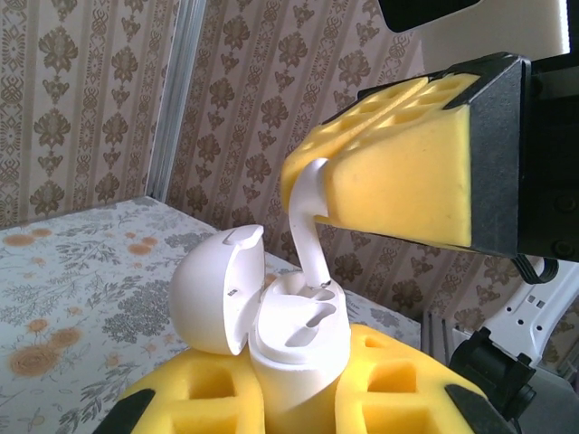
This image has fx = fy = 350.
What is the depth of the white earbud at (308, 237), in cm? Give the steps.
Real size ≈ 3.0 cm
Edge pixels: (307, 165), (310, 286)
Size in the image = √((310 - 307)² + (286 - 165)²) = 121 px
Depth = focal length × real size / size in the image = 350 × 3.0 / 121 = 8.7 cm
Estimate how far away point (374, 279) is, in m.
0.797
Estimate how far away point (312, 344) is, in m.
0.066
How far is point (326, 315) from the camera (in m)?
0.078
